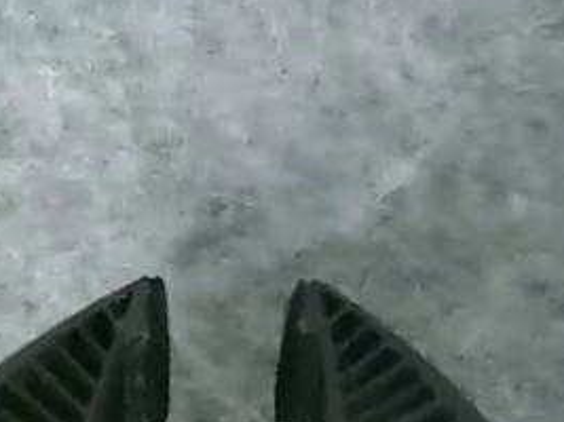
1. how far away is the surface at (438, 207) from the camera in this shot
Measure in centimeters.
14.3
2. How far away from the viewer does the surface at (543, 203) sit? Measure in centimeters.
14.3
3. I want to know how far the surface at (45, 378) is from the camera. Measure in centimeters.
10.8
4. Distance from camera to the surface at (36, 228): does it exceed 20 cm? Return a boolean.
false
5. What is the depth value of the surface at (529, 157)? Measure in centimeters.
14.3
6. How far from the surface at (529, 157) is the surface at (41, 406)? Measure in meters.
0.078
